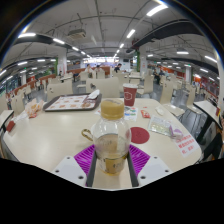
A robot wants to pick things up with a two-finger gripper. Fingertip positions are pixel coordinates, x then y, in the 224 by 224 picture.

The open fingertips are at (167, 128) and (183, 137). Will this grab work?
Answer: Yes

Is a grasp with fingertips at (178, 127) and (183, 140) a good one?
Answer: No

